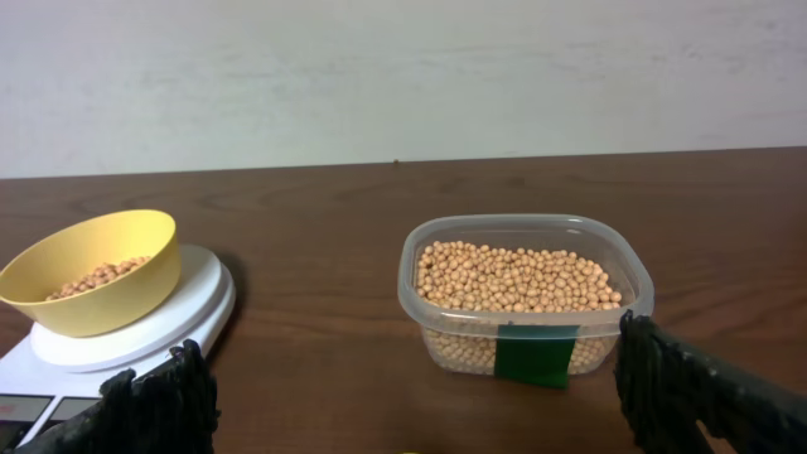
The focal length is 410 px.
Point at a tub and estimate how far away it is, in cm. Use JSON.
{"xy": [523, 303], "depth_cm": 27.7}
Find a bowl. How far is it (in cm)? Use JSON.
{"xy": [95, 270], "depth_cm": 34.6}
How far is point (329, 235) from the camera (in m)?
0.461
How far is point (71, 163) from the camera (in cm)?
66.1
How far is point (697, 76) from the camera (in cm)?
52.8
